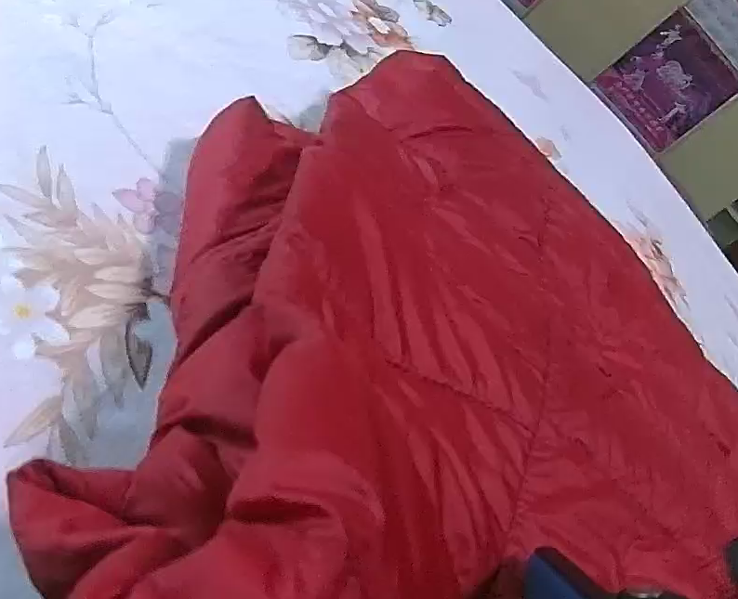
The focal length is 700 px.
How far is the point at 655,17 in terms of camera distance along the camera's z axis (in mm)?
2167

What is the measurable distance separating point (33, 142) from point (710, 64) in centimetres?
254.0

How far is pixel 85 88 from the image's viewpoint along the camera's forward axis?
8.43 inches

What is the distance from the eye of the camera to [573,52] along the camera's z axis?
2.318m

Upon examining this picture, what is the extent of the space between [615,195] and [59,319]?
0.460m

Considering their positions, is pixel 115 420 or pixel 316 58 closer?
pixel 115 420

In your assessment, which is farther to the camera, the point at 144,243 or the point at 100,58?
the point at 100,58

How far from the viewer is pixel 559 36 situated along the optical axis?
7.554 feet

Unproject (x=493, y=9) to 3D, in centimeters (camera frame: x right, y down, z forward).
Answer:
(11.7, -28.7, 62.7)

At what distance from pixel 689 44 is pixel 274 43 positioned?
7.710 ft

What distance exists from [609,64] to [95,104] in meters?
2.431

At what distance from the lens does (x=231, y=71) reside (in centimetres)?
27.8

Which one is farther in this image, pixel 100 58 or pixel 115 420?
pixel 100 58

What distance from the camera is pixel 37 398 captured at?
5.64 inches

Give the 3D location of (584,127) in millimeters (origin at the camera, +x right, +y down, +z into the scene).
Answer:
(188, -157, 580)

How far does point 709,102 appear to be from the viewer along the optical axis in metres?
2.260

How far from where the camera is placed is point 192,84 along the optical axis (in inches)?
9.99
